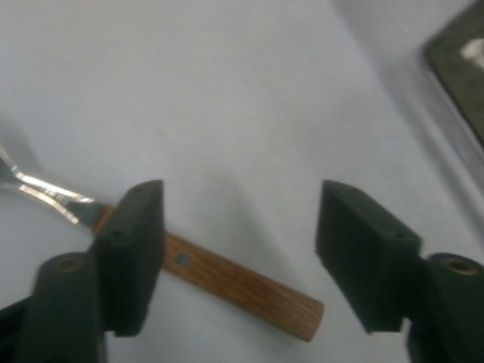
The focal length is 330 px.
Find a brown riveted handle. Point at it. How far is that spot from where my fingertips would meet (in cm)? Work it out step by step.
Where the fingertips would meet: pixel (237, 200), depth ≈ 11.2 cm
Brown riveted handle: pixel (283, 306), depth ≈ 13.3 cm
Forward = object depth - fingertip depth = 13.3 - 11.2 = 2.1 cm
Right of the fingertips ≈ 2.0 cm
Down from the fingertips ≈ 4.4 cm
Total distance = sqrt(forward^2 + right^2 + down^2) = sqrt(2.1^2 + 2.0^2 + 4.4^2) = 5.3 cm
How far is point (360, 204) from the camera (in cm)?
8.3
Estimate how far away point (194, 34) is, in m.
0.159
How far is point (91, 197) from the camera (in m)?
0.145
